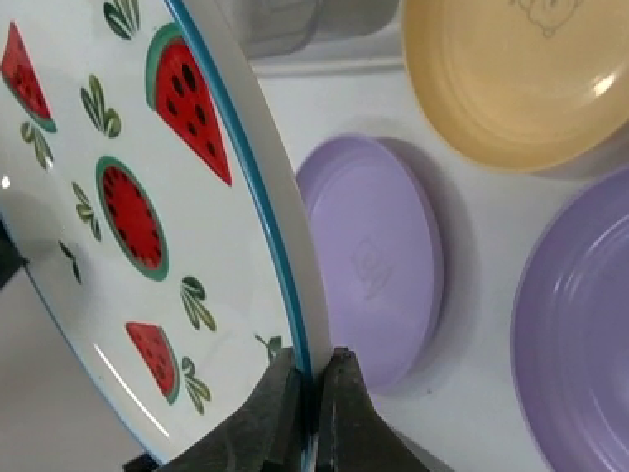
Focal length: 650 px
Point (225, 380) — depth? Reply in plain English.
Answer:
Point (225, 380) is at a depth of 19.1 cm.
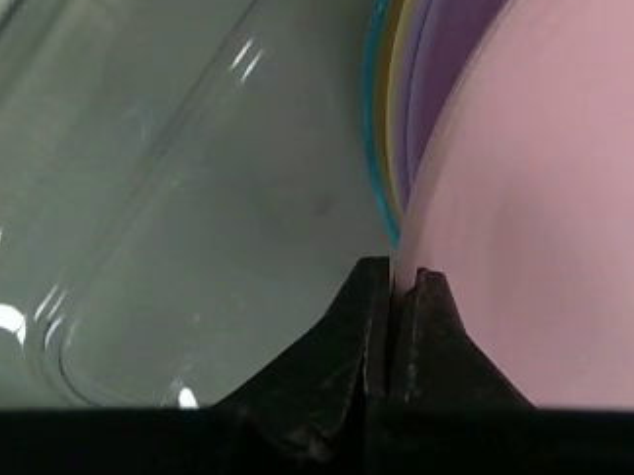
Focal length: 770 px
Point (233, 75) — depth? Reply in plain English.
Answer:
Point (233, 75) is at a depth of 22.5 cm.
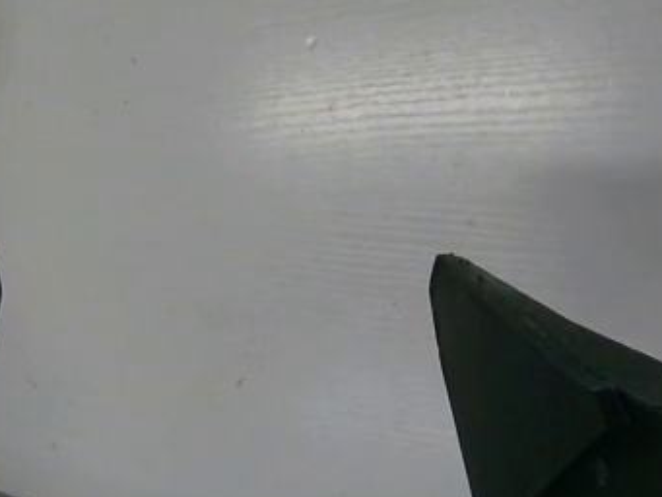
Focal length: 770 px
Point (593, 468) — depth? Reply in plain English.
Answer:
Point (593, 468) is at a depth of 8.7 cm.
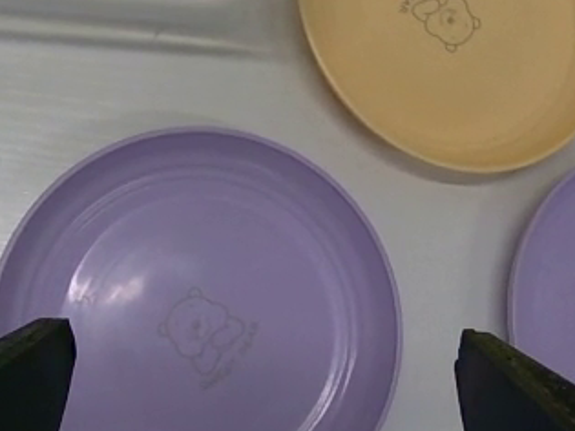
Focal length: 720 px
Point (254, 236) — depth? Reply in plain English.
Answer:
Point (254, 236) is at a depth of 37.4 cm.
